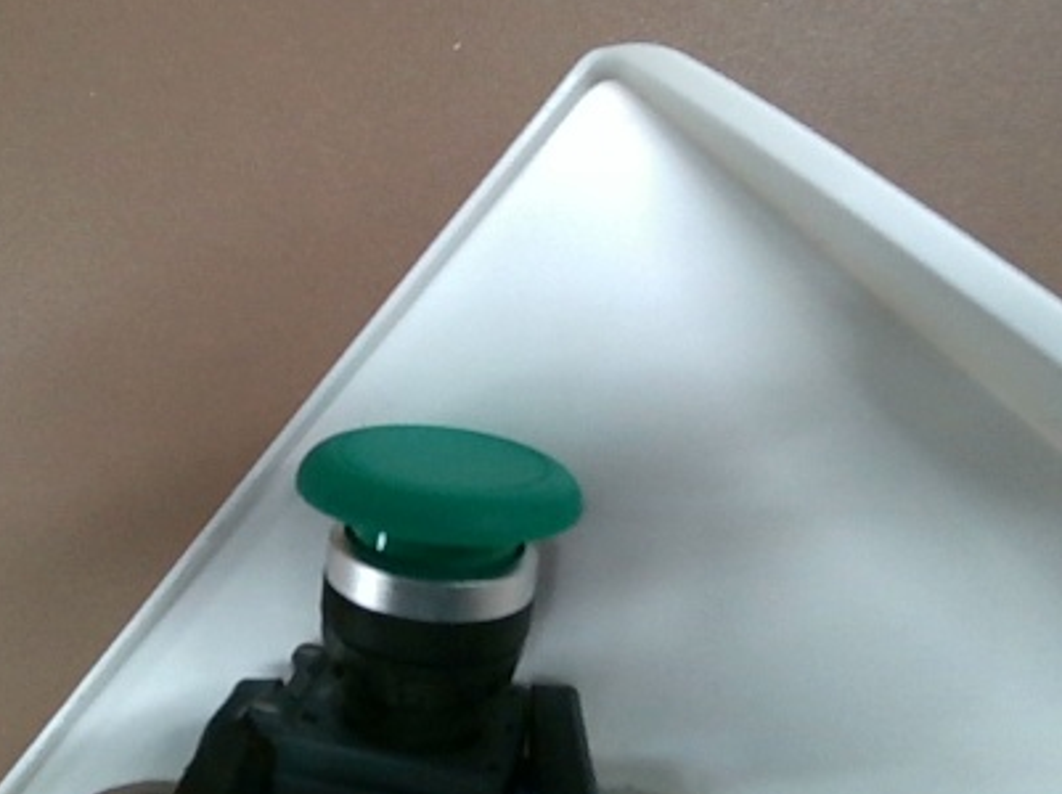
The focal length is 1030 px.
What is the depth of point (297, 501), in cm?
17.1
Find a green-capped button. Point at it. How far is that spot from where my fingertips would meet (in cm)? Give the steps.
Where the fingertips would meet: pixel (410, 744), depth ≈ 16.4 cm
Green-capped button: pixel (438, 501), depth ≈ 13.7 cm
Forward = object depth − fingertip depth = 13.7 − 16.4 = -2.7 cm
Right of the fingertips ≈ 0.6 cm
Down from the fingertips ≈ -4.2 cm
Total distance = √(forward² + right² + down²) = √((-2.7)² + 0.6² + (-4.2)²) = 5.0 cm
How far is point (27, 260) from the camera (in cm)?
24.8
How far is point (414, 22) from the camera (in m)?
0.224
